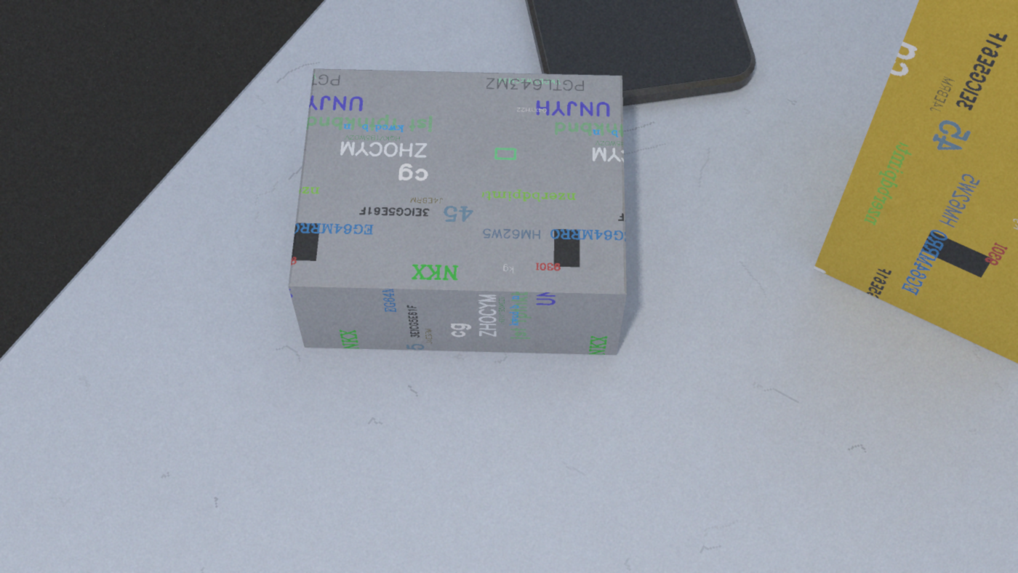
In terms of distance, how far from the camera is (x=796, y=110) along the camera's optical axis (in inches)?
19.93

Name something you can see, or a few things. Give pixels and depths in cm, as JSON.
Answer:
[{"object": "box", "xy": [462, 212], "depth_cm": 43.4}]

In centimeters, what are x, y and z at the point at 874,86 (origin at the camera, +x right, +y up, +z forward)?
(13.4, 7.4, 51.2)

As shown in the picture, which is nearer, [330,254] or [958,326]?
[330,254]

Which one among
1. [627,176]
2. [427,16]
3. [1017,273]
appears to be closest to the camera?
[1017,273]

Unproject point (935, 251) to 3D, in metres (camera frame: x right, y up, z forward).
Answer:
(0.132, 0.011, 0.431)

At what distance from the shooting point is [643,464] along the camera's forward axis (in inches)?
17.26

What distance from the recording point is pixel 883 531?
428 mm

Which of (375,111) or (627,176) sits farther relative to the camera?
(627,176)

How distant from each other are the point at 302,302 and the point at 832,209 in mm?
188

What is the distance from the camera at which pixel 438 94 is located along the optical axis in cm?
45.6

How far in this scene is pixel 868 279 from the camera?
46.1 centimetres

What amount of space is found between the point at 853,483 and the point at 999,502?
4.5cm

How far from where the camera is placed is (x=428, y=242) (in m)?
0.428

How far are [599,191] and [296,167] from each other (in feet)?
0.386

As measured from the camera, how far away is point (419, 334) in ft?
1.465

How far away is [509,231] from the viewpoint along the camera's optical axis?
0.430m

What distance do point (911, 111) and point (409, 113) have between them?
15.8cm
